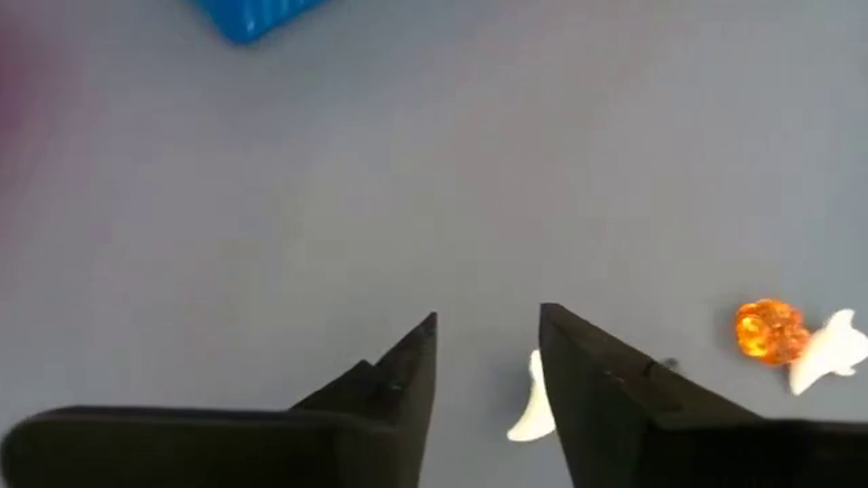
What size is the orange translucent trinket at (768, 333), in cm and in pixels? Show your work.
Physical size ≈ 2.3 cm
Endpoints: (757, 359), (782, 302)
Size in pixels = √((782 - 757)² + (359 - 302)²) = 62 px
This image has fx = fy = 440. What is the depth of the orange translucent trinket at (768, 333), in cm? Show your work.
Distance = focal length · physical size / size in pixels = 440 · 2.3 / 62 = 16.3 cm
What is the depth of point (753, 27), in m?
0.202
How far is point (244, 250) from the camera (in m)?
0.136
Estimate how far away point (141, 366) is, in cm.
12.4
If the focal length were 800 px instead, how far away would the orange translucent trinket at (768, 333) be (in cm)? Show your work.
Distance = focal length · physical size / size in pixels = 800 · 2.3 / 62 = 29.7 cm
